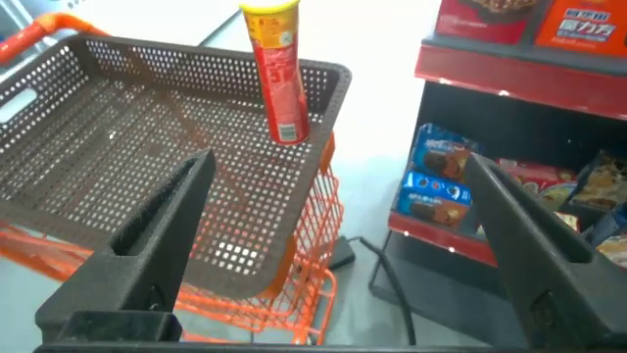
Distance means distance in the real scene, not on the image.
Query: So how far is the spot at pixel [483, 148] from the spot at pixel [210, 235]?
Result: 24.3 inches.
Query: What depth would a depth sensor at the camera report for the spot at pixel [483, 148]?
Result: 28.2 inches.
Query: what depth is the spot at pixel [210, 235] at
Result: 16.2 inches.
